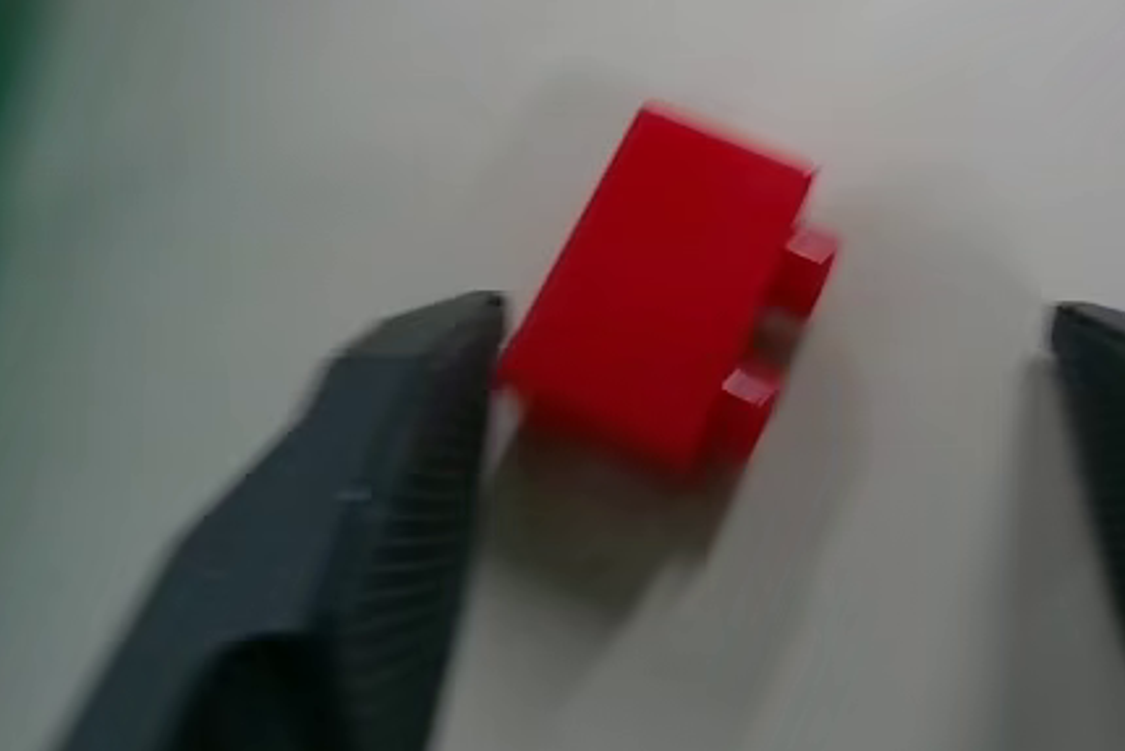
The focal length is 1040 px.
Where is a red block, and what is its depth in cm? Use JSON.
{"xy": [629, 357], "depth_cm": 9.5}
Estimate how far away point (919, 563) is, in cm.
10.0
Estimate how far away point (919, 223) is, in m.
0.111
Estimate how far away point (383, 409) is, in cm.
7.4
